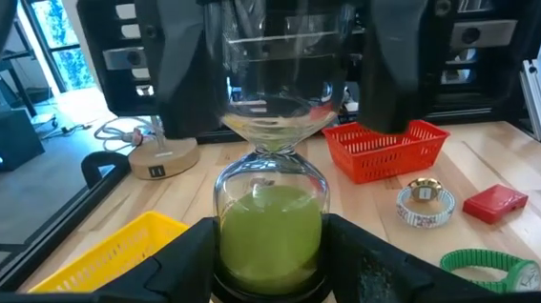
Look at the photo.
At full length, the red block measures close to 2.4 inches.
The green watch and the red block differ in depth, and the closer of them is the green watch.
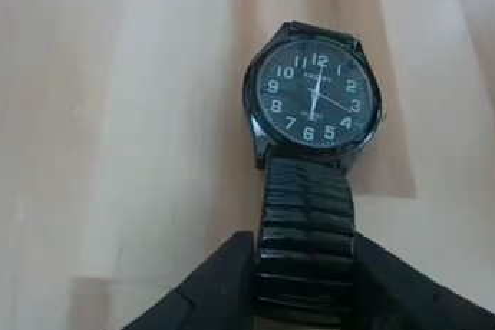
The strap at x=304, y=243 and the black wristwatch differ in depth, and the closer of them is the strap.
